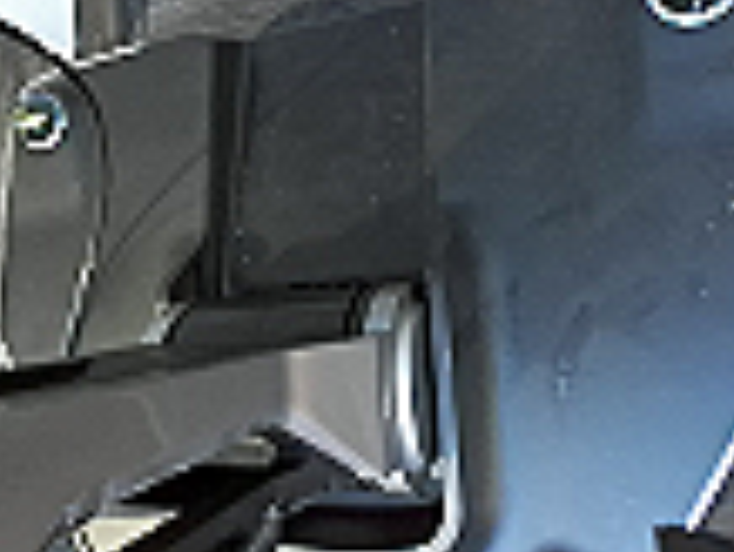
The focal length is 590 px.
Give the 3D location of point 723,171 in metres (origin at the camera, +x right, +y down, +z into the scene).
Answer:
(0.221, -0.065, 0.361)

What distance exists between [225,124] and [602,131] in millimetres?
305

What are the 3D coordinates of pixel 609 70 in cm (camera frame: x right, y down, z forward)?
(16.3, -13.8, 39.2)

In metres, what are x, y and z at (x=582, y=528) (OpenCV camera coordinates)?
(0.131, 0.154, 0.358)

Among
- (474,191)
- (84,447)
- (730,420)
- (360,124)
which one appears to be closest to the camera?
(84,447)

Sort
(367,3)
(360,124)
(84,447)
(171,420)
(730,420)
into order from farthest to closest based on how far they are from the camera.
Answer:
(367,3) → (360,124) → (730,420) → (171,420) → (84,447)

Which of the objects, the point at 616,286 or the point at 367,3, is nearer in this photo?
the point at 616,286

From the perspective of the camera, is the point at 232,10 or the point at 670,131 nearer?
the point at 670,131

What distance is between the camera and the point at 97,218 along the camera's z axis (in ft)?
1.675

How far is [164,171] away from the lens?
50.2cm

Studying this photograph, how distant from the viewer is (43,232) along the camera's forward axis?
537 mm

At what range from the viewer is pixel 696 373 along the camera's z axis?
1.152 feet

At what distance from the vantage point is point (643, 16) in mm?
389

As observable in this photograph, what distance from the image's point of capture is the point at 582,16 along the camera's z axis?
0.403 metres

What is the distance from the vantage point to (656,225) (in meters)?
0.370

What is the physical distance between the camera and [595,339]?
372 mm

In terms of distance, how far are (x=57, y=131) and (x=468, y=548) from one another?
0.493 meters

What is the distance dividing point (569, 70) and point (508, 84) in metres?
0.041

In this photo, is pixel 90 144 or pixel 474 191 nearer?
pixel 474 191

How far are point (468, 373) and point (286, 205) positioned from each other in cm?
20.7

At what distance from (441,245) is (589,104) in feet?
0.465

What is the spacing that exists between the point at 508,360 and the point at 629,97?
0.191 meters

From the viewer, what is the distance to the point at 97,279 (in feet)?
1.666
